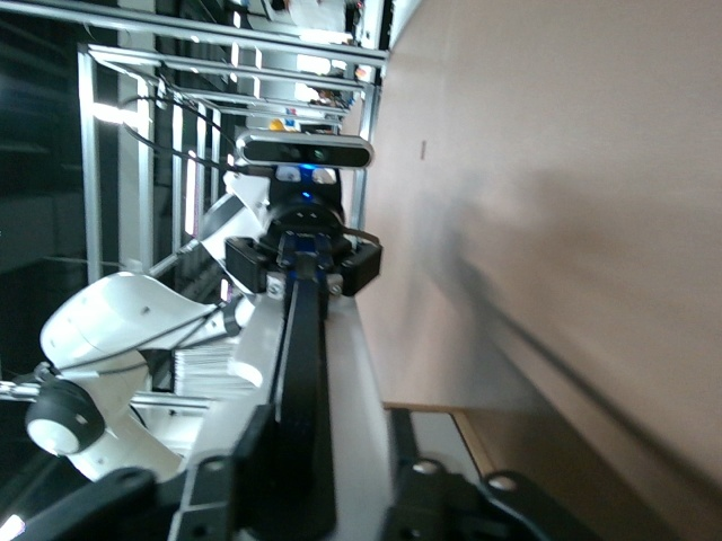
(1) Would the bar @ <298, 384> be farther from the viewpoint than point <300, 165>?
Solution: no
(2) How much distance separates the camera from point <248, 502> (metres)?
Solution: 0.122
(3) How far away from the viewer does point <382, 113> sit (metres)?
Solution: 1.189
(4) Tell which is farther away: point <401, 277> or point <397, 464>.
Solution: point <401, 277>
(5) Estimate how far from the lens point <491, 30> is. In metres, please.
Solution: 0.431
